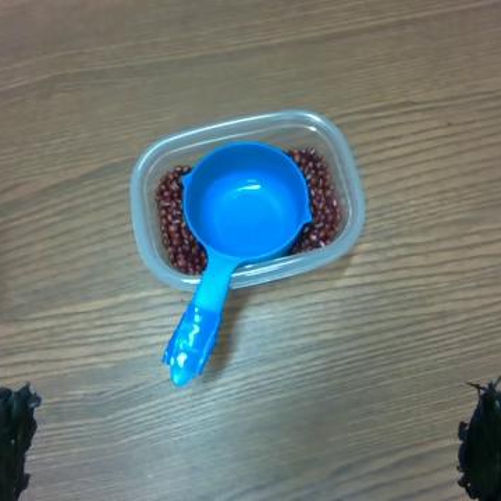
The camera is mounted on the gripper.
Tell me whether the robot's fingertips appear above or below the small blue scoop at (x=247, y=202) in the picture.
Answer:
below
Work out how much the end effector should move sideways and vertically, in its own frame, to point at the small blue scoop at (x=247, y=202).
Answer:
0.3 in left, 1.8 in down
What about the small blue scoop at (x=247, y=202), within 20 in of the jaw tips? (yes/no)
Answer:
yes
